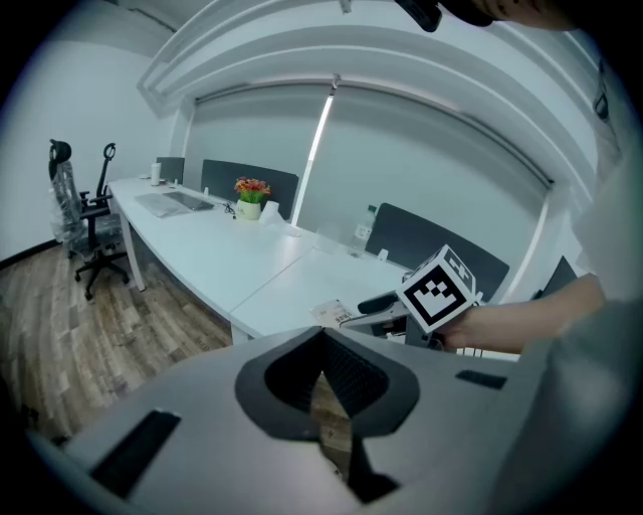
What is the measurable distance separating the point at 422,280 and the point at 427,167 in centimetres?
94.4

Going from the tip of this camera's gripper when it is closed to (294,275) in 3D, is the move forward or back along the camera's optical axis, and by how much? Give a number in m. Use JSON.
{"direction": "forward", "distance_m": 0.273}

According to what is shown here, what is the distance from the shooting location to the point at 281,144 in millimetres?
950

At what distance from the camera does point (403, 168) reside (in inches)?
30.36

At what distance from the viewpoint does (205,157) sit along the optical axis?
1199mm

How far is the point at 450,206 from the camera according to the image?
73.7 cm

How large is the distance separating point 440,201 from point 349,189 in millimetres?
574

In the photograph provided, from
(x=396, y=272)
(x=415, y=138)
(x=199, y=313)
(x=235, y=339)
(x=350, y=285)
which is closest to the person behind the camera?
(x=235, y=339)

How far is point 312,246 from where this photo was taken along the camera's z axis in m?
0.595

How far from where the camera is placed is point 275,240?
0.541 meters

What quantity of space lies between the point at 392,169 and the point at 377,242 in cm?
50.5

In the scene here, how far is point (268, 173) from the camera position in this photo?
708 mm

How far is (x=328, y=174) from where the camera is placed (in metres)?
0.924

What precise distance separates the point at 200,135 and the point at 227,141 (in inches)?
22.04

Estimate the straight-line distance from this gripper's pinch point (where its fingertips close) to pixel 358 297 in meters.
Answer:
0.284

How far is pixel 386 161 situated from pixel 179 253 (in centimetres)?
105.4

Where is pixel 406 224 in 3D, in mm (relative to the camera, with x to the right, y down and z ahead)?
(371, -129, 605)

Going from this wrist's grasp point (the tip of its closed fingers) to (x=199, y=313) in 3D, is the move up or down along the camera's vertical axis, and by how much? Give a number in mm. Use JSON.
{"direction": "down", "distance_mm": 374}

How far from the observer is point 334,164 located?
89.3cm

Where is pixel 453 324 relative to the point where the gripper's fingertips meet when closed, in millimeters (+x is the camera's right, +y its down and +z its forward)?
(157, 34, 34)

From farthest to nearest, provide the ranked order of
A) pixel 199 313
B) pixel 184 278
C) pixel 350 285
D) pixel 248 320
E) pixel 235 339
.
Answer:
pixel 199 313, pixel 350 285, pixel 235 339, pixel 184 278, pixel 248 320

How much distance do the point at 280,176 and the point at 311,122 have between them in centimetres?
55.1

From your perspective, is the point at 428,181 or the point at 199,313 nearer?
the point at 428,181

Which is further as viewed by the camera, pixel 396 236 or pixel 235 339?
pixel 396 236

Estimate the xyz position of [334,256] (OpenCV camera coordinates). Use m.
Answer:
(0.048, 0.010, 0.565)

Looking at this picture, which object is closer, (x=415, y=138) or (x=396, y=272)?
(x=396, y=272)

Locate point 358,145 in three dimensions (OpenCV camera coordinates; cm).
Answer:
(22.9, -67.7, 81.1)
